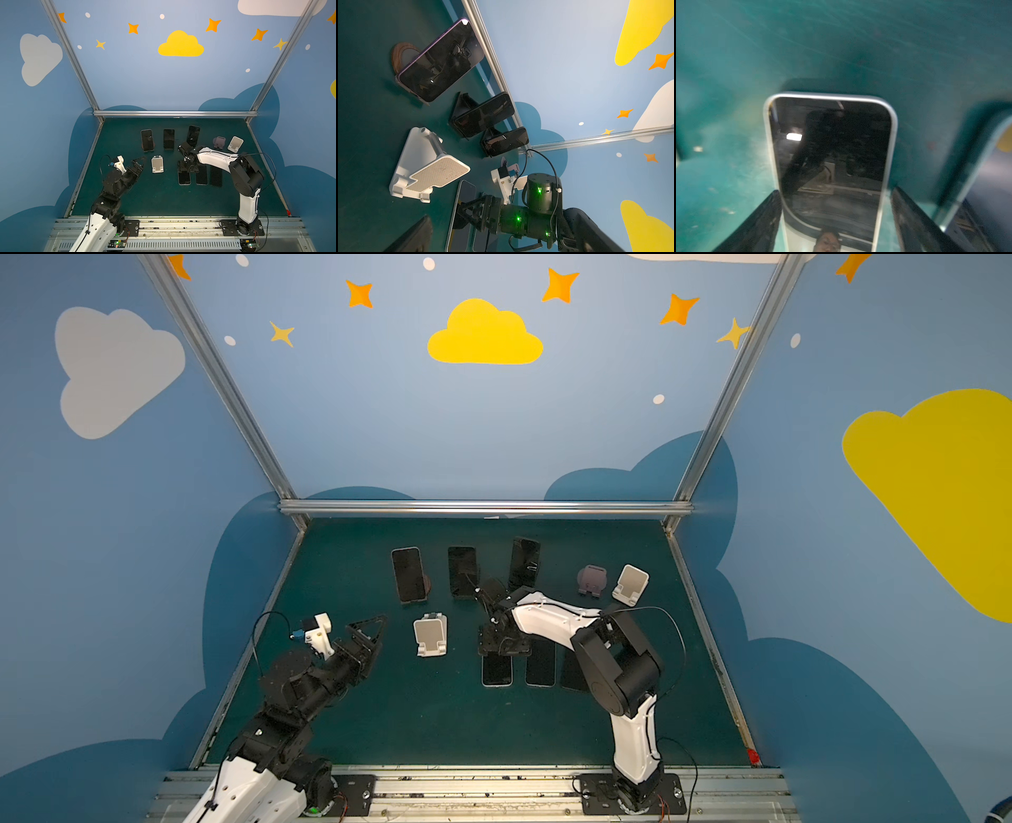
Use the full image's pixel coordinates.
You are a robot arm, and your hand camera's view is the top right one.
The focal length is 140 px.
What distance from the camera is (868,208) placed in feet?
0.33

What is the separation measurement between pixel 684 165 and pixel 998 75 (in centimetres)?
21.5

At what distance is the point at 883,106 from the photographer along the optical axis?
7.7 cm

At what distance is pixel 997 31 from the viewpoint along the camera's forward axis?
66 millimetres

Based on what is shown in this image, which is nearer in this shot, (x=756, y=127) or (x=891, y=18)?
(x=891, y=18)

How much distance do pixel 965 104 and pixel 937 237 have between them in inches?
2.36

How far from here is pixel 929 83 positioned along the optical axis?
2.93 inches

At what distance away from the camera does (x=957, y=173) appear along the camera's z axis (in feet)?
0.30

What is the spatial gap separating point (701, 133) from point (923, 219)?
0.500ft

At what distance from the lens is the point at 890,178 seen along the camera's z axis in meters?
0.10

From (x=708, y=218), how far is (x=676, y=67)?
0.13m

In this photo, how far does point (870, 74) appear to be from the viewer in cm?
7.5

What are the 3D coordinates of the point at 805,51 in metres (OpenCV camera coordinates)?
(-0.021, -0.037, 0.073)

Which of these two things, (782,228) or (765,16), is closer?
(765,16)

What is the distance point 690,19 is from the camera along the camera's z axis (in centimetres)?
7.0

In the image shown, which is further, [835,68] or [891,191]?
[891,191]

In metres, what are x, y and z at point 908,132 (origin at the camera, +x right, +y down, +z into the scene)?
(0.036, 0.003, 0.084)

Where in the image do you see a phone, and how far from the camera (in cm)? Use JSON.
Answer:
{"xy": [831, 152], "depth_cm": 8.8}
